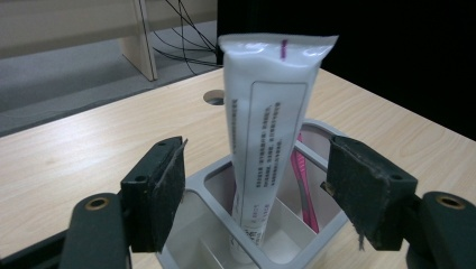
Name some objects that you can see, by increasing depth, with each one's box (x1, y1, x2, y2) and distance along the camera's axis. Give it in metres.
- white toothpaste tube: [219, 34, 338, 245]; 0.102 m
- pink toothbrush: [291, 133, 319, 233]; 0.188 m

